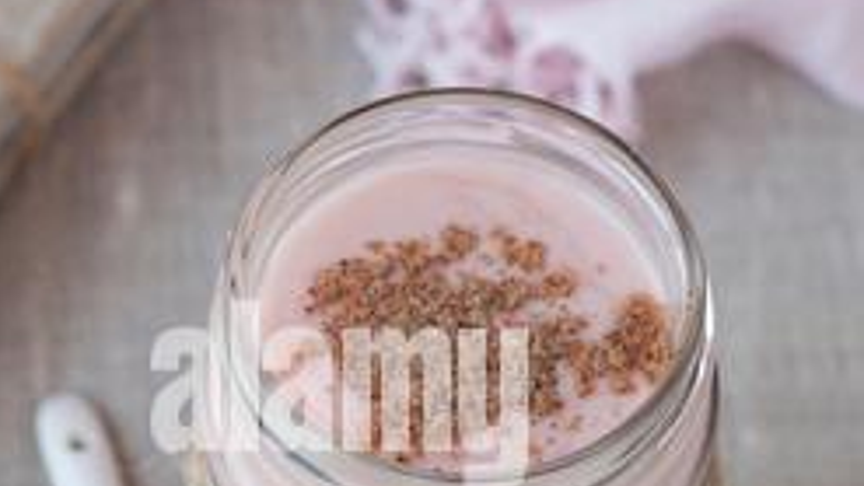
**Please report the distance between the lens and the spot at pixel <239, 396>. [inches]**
About 21.5 in from the camera.

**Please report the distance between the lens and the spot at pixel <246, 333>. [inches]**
About 21.5 in from the camera.

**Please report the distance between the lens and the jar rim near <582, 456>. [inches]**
About 20.7 in from the camera.

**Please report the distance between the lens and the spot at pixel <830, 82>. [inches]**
About 26.6 in from the camera.

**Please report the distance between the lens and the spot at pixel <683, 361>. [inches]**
About 21.1 in from the camera.

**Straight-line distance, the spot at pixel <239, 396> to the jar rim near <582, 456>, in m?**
Somewhere around 0.053 m.

